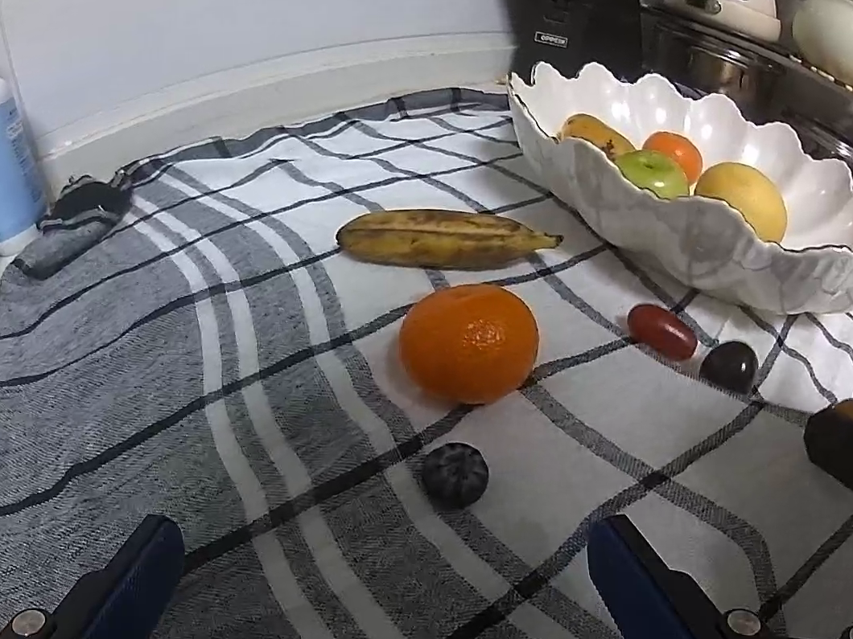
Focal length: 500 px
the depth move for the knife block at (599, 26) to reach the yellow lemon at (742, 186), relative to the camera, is closer
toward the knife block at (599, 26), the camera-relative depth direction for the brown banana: farther
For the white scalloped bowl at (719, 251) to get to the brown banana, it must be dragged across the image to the left.
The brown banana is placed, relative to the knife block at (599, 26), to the left in this shot.
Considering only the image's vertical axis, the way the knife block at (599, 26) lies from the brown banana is up.
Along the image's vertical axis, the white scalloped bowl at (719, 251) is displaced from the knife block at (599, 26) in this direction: down.
